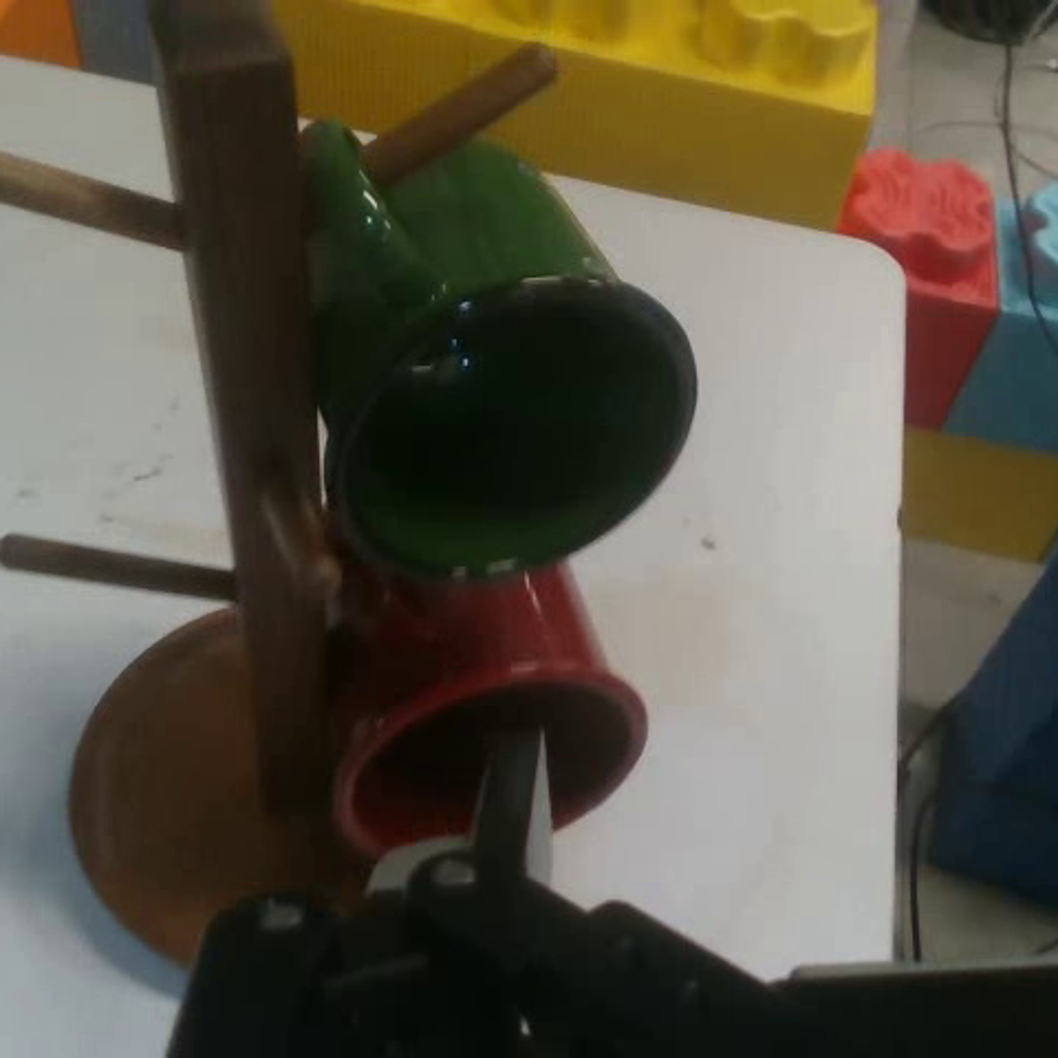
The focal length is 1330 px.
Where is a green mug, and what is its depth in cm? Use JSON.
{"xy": [508, 391], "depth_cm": 35.4}
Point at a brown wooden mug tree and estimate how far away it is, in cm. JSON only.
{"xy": [199, 792], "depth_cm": 45.4}
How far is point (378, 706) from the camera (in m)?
0.367
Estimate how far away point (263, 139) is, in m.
0.248
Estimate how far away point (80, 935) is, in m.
0.433
